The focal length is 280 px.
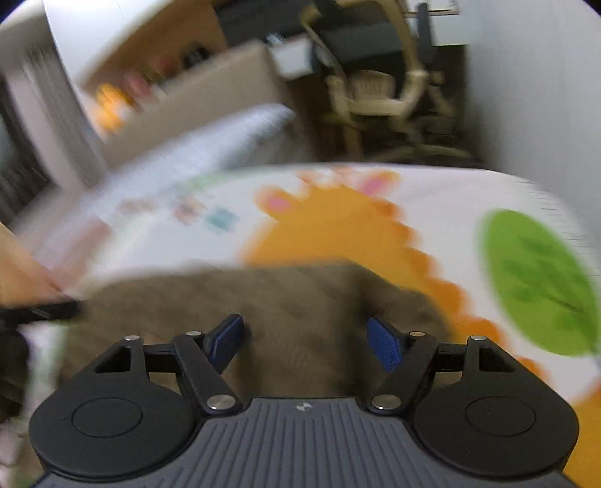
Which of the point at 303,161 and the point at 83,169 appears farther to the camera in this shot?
the point at 83,169

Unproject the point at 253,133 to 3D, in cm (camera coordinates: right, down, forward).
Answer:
(-17.8, -41.9, 88.6)

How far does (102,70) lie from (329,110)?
1785 millimetres

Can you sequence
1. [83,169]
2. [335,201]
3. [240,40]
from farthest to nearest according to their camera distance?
[83,169] → [240,40] → [335,201]

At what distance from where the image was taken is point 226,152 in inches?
30.47

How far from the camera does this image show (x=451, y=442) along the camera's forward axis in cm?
4.0

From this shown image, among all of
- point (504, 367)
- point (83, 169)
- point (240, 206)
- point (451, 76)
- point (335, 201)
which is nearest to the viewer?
point (504, 367)

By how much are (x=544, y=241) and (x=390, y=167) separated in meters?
0.203

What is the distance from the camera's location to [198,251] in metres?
0.349

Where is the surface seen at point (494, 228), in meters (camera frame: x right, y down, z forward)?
(0.167, -0.024, 0.207)

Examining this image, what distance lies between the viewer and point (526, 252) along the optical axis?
0.179m

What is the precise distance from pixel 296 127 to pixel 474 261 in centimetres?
126.1

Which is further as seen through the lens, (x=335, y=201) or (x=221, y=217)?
(x=221, y=217)

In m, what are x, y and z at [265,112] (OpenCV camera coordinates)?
(-0.166, -0.596, 1.054)

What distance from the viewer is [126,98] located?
1.567 m

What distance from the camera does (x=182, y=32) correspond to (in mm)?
1335

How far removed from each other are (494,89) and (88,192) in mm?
3170

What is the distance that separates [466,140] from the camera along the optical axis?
130.4 cm

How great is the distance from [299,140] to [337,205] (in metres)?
1.127

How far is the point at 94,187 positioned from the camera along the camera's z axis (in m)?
2.132

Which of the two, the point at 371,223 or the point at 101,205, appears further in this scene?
the point at 101,205

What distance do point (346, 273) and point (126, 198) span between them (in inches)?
39.74

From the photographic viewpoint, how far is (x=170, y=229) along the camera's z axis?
0.424 meters
